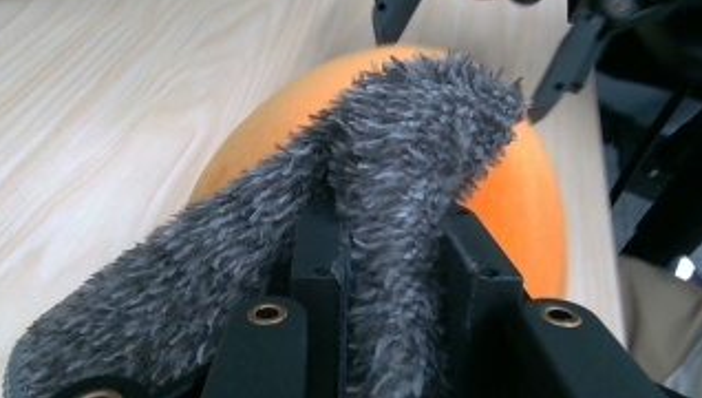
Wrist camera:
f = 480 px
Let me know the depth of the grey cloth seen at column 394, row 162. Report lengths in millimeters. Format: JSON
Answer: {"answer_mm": 95}
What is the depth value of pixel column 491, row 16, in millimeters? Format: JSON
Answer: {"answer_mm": 373}
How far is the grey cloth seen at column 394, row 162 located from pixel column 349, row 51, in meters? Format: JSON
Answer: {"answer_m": 0.231}
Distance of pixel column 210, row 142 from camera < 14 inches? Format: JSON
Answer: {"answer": true}
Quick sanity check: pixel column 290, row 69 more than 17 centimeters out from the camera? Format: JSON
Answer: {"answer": true}
